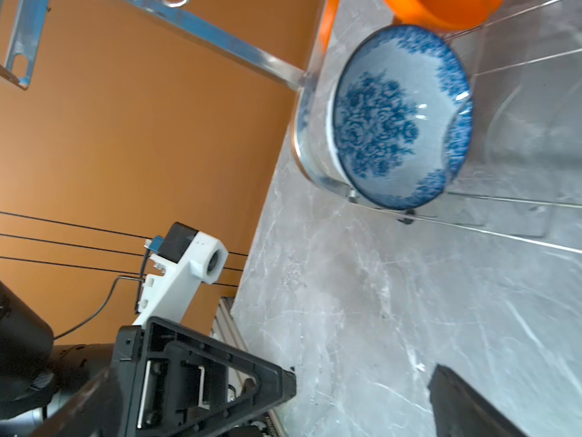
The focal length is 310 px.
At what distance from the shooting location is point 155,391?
0.544 feet

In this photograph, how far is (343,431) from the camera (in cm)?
34.7

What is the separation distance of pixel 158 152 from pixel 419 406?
0.527 meters

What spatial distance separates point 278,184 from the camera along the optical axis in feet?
1.895

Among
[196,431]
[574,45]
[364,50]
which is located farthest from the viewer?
[574,45]

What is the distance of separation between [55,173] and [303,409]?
0.515m

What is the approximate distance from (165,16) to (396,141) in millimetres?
196

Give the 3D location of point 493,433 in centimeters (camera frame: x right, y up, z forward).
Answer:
(4.4, -4.3, 7.2)

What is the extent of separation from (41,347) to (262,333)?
0.368 m

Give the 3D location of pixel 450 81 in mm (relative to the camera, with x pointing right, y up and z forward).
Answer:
(119, 97, 238)

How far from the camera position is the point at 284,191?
0.556m

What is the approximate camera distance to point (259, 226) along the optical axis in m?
0.613

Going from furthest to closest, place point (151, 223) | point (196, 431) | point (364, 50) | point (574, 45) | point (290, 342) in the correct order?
point (151, 223) > point (290, 342) > point (574, 45) > point (364, 50) > point (196, 431)

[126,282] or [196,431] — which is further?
[126,282]

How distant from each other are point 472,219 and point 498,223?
21 millimetres

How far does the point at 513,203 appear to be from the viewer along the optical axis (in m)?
0.246

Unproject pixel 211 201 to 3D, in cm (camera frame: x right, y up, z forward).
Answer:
(-16.6, 3.4, 63.5)

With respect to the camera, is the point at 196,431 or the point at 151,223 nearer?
the point at 196,431

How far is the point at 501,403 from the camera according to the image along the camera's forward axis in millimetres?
232

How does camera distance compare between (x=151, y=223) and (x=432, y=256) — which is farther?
(x=151, y=223)

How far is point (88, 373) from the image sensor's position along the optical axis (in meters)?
0.202

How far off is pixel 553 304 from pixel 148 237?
1.948ft

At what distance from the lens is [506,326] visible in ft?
0.776
